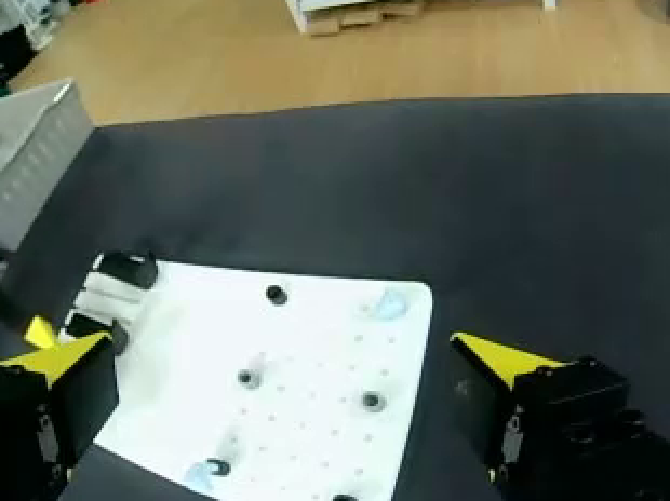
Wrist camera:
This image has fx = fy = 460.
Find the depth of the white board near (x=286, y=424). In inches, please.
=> 10.3
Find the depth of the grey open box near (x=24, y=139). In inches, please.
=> 17.2
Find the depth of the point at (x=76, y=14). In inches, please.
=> 148.1
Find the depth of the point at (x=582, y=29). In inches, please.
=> 55.8
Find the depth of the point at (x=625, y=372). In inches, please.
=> 8.5
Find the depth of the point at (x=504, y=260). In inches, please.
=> 11.0
